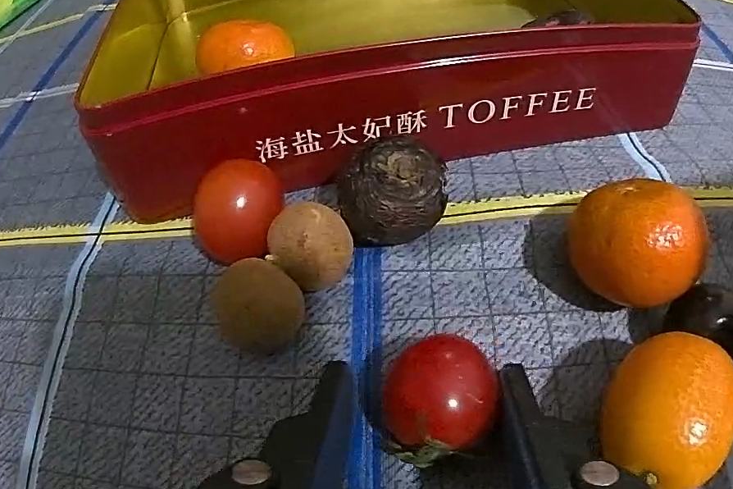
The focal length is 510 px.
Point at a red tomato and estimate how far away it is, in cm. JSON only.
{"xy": [439, 402], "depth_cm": 10.4}
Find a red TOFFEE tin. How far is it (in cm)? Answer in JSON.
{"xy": [389, 116], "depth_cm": 15.9}
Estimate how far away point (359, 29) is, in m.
0.244
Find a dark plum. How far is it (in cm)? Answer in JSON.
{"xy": [706, 317], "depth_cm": 12.0}
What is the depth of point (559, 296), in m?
0.147
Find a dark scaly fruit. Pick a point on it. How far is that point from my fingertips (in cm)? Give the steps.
Where the fingertips would meet: at (423, 376), depth ≈ 13.1 cm
Dark scaly fruit: at (392, 189), depth ≈ 14.6 cm
Ahead = object depth − fingertip depth = 14.6 − 13.1 = 1.5 cm
Right of the fingertips ≈ -0.9 cm
Down from the fingertips ≈ -5.1 cm
Total distance = √(ahead² + right² + down²) = √(1.5² + (-0.9)² + (-5.1)²) = 5.4 cm
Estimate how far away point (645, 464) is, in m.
0.094
